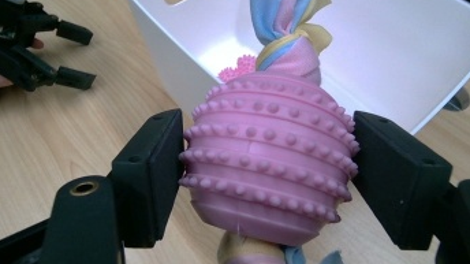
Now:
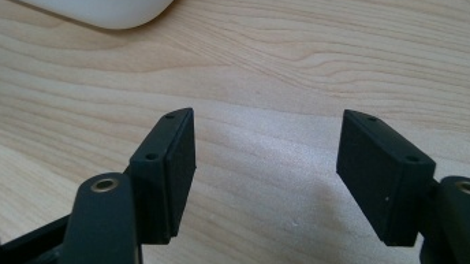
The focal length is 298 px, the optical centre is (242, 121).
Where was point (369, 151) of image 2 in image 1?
on the gripper
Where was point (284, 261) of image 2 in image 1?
out of view
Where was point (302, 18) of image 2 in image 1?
[402, 258]
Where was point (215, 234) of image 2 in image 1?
out of view
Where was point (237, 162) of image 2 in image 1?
out of view
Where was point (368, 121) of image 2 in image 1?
on the gripper
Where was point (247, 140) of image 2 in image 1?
out of view
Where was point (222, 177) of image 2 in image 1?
out of view
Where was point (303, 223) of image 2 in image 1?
out of view
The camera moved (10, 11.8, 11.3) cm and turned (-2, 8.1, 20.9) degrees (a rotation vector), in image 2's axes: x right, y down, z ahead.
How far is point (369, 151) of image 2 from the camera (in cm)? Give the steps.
Match in image 1: it moves with the camera, so can't triangulate
Estimated depth: about 8.2 cm
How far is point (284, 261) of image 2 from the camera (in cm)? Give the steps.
Match in image 1: out of view, so can't triangulate
Estimated depth: about 10.9 cm
